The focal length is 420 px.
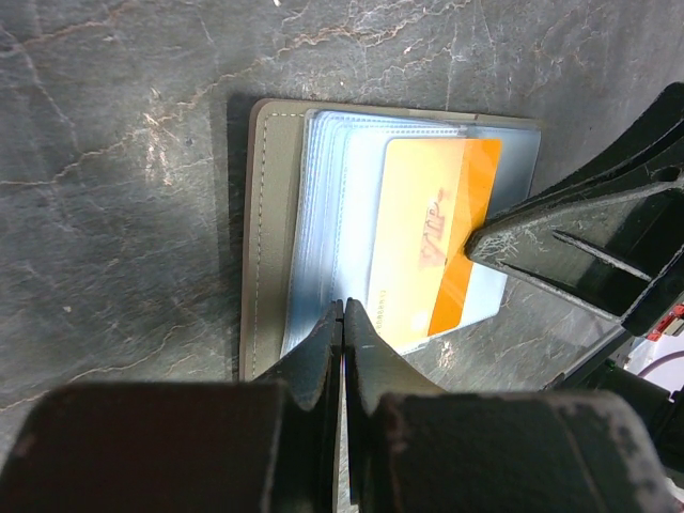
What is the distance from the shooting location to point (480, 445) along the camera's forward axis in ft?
0.100

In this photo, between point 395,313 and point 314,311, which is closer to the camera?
point 314,311

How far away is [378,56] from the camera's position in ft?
0.434

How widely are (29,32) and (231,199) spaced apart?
0.178 ft

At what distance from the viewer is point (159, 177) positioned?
103 mm

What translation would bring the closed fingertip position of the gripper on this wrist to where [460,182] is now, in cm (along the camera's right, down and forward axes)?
(4.5, -4.8, 1.0)

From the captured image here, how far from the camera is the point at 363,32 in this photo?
0.126 m

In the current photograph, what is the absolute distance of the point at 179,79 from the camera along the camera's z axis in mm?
98

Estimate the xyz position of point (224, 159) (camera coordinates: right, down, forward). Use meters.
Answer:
(-0.033, -0.026, 0.112)

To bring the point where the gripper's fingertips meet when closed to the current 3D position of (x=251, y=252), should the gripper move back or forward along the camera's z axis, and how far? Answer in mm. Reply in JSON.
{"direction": "back", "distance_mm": 26}

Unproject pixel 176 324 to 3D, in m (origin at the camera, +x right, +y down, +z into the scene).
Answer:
(-0.049, 0.019, 0.120)

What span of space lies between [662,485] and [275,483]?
0.092 feet

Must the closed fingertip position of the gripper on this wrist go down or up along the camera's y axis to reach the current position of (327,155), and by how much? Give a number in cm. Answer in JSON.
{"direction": "up", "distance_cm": 5.0}

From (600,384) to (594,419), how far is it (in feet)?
1.523

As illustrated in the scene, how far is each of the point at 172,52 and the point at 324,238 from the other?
66mm

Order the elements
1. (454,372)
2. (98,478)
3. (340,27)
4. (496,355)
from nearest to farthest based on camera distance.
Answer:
(98,478), (340,27), (454,372), (496,355)

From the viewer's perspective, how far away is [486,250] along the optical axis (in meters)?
0.173

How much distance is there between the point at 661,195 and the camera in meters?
0.171

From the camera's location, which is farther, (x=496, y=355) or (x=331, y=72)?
(x=496, y=355)

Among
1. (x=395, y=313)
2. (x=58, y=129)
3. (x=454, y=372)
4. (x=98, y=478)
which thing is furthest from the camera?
(x=454, y=372)

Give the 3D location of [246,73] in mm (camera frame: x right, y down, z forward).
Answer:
(-26, -48, 108)

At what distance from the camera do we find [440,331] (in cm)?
19.2

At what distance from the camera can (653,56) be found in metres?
0.270

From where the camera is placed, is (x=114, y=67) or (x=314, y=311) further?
(x=314, y=311)

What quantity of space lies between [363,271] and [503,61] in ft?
0.353

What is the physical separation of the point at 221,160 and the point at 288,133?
0.064 ft

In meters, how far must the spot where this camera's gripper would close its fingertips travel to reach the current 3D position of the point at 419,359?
0.080
